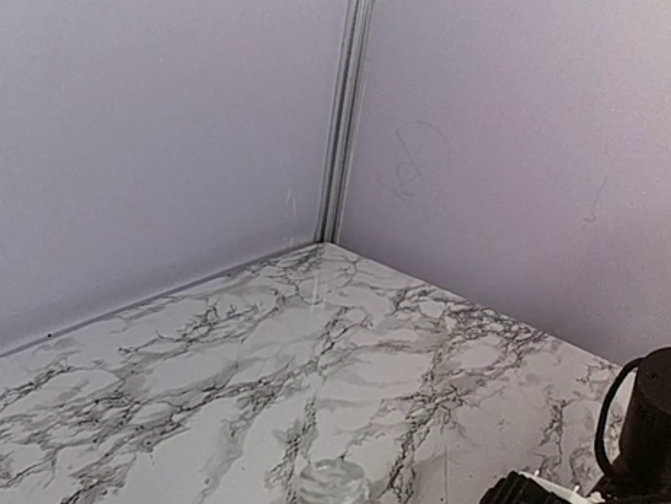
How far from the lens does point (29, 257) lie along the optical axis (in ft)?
1.59

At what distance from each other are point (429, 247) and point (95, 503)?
66.0 centimetres

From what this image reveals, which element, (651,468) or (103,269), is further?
(103,269)

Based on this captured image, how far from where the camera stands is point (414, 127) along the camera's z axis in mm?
802

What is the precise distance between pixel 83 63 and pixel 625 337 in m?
0.82

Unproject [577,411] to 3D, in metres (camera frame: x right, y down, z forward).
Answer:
(0.286, 0.182, 0.506)

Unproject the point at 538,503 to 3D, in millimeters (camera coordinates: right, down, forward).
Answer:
(87, 105, 177)

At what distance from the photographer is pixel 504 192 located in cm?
73.6

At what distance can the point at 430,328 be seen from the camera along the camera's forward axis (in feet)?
2.13

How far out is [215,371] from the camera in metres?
0.50

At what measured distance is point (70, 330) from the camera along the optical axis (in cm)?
52.0

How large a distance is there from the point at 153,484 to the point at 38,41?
44.6 centimetres

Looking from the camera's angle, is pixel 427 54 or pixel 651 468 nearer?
pixel 651 468

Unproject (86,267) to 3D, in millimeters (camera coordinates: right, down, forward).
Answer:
(-307, 15, 552)

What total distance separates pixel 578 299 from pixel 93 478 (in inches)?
27.10

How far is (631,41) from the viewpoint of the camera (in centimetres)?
56.6

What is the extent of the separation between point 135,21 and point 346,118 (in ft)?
1.44

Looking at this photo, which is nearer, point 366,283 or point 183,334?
point 183,334

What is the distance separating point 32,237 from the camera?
1.579 ft

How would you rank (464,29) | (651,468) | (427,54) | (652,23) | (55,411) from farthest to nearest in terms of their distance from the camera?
(427,54) > (464,29) > (652,23) > (55,411) > (651,468)

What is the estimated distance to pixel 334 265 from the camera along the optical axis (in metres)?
0.80

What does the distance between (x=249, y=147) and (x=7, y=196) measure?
36.5cm

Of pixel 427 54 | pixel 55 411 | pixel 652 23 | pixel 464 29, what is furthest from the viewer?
pixel 427 54
